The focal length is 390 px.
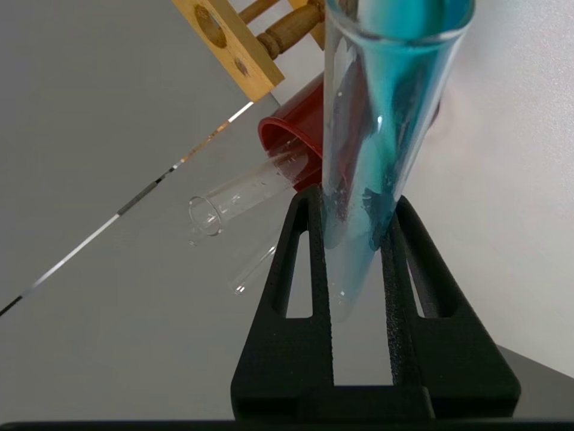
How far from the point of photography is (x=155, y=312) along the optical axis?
0.400 m

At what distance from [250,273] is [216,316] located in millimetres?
57

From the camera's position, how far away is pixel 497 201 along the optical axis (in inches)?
10.23

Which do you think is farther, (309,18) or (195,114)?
(195,114)

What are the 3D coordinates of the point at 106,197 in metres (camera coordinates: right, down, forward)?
(-0.167, -0.017, 0.374)

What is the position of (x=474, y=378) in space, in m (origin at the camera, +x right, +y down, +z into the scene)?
(0.033, 0.029, 0.066)

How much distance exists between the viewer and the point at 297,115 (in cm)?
20.8

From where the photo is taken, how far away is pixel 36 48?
343 mm

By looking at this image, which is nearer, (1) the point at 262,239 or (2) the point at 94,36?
(2) the point at 94,36

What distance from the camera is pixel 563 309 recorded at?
11.51 inches

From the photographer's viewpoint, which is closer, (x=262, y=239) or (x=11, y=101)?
(x=11, y=101)

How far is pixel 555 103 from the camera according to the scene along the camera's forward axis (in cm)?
17.5

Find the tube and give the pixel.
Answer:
(378,137)

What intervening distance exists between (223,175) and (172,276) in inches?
4.57

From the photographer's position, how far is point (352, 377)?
19.53 inches

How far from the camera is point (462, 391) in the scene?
64 millimetres

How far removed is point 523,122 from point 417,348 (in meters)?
0.178

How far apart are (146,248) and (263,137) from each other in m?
0.204
